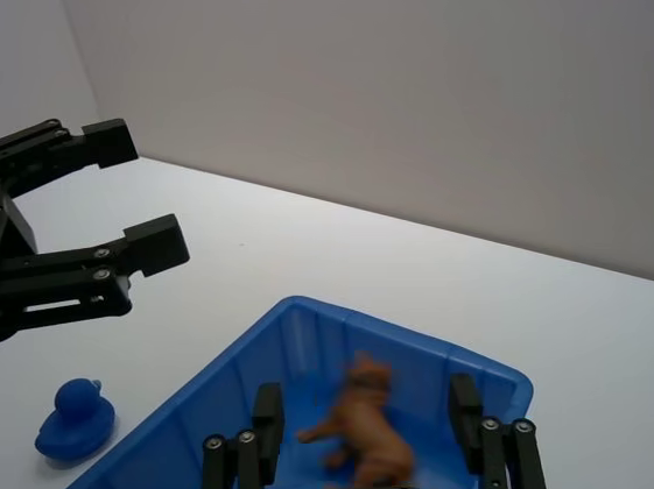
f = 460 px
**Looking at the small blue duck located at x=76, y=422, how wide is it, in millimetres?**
43 mm

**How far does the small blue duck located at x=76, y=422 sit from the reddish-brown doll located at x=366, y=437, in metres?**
0.200 m

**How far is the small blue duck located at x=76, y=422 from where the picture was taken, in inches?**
12.2 in

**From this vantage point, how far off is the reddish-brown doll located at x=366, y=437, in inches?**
10.9 in

